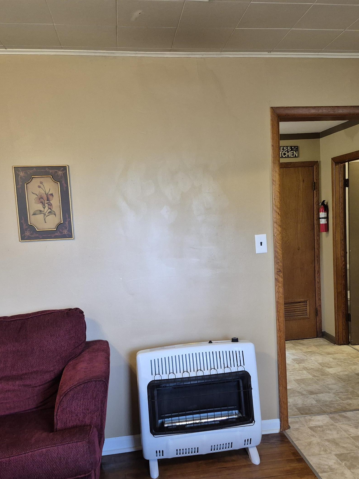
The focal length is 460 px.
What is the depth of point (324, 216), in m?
4.870
